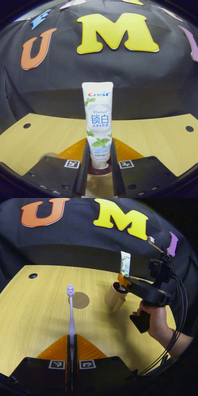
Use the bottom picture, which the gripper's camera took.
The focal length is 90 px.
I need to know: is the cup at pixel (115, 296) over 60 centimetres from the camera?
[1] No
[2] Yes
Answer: 1
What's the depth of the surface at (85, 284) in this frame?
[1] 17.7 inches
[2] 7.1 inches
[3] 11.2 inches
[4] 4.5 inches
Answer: 1
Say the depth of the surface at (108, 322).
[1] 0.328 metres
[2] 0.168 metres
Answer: 1
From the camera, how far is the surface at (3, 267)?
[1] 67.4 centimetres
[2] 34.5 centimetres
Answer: 2
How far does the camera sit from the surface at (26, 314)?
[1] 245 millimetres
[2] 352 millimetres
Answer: 1
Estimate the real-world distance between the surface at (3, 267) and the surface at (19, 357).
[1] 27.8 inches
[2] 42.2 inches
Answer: 1
